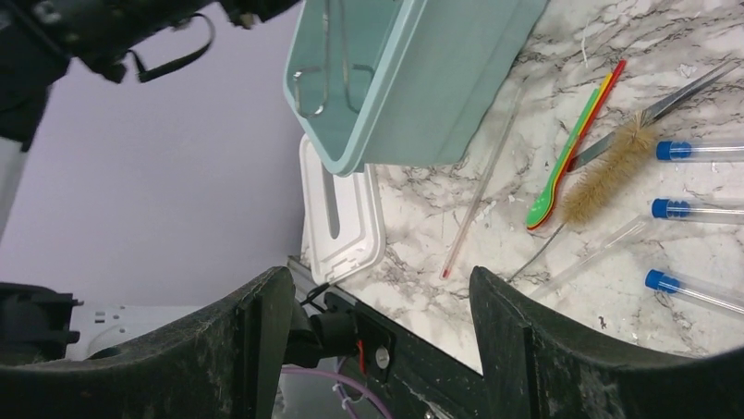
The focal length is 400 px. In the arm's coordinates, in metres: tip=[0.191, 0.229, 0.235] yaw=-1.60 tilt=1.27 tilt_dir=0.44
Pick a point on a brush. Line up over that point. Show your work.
Brush: pixel (605, 171)
Going straight down, the gripper lands at: (646, 277)
Gap right in the picture ~ -0.015 m
Gap up in the picture ~ 0.075 m
Picture right, in the arm's axes = (cos(yaw), sin(yaw)) = (cos(-1.60), sin(-1.60)) = (-0.029, -1.000)
Picture up, in the arm's axes = (-sin(yaw), cos(yaw)) = (1.000, -0.029)
Move = gap right * picture right + gap up * picture up = -0.015 * (-0.029, -1.000) + 0.075 * (1.000, -0.029) = (0.075, 0.013) m
Target = tip + move = (0.191, 0.229) + (0.075, 0.013) = (0.266, 0.242) m
Distance to move = sqrt(0.075**2 + 0.013**2) = 0.076 m
Already lined up (within 0.02 m)? 0.076 >= 0.02, so no
